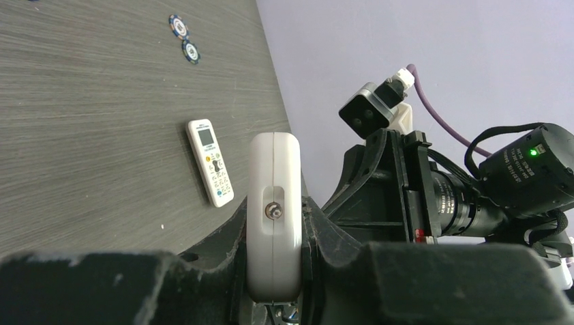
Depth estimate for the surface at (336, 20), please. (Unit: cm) 77.0 cm
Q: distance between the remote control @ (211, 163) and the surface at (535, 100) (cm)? 71.8 cm
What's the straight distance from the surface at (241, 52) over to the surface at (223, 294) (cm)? 65.6 cm
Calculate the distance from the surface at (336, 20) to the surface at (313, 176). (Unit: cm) 42.6 cm
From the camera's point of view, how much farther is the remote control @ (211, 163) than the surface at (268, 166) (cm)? 34.4 cm
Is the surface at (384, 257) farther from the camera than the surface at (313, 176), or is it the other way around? the surface at (313, 176)
